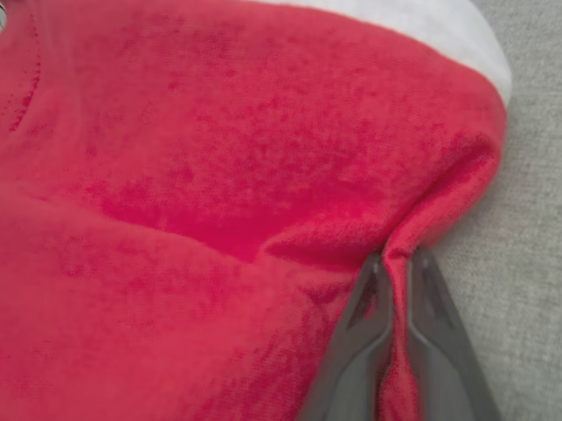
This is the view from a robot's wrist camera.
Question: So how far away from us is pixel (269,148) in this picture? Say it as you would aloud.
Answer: ten centimetres

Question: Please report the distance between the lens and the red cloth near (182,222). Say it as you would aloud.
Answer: eleven centimetres

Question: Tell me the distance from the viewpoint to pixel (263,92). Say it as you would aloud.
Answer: ten centimetres

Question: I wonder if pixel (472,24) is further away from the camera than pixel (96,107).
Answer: no

